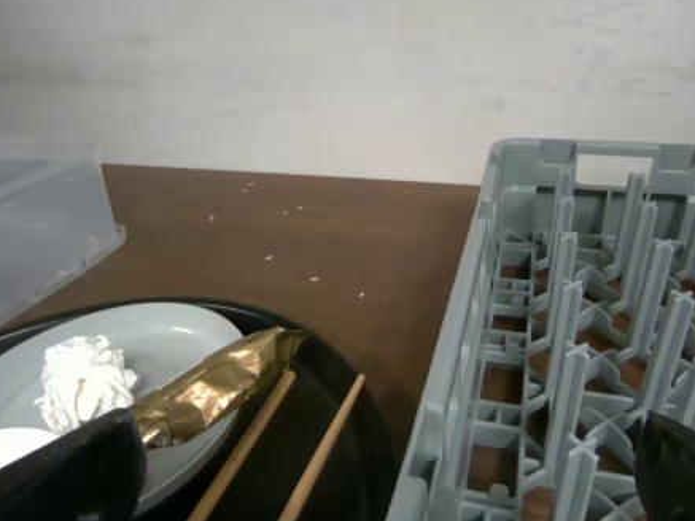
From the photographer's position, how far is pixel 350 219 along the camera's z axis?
1.849 feet

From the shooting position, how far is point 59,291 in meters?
0.485

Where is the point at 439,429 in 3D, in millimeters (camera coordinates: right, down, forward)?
(35, 63, 192)

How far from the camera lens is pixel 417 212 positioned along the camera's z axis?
566mm

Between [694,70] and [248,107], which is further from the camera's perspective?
[248,107]

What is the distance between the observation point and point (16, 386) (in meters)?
0.363

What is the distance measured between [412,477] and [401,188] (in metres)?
0.487

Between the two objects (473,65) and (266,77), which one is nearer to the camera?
(473,65)

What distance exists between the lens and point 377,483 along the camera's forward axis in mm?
266

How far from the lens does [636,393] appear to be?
294 mm

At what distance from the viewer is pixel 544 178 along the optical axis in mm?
443

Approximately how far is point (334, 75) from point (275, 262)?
25.1 cm

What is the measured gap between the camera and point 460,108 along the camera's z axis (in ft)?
1.885

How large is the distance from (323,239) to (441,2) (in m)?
0.277

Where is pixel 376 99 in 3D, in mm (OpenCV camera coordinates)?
(34, -190, 602)

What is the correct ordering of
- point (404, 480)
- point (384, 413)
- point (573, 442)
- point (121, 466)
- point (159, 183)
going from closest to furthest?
point (121, 466) → point (404, 480) → point (573, 442) → point (384, 413) → point (159, 183)

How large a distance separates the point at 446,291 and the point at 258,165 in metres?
0.371

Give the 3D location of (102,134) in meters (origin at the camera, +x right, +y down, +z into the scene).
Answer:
(-0.350, -0.182, 0.762)

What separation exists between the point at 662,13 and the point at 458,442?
46.7 cm

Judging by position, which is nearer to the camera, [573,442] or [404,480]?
[404,480]

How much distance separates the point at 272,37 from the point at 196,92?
0.137m

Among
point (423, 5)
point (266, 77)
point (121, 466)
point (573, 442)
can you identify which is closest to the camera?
point (121, 466)

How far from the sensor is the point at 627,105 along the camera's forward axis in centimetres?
51.4
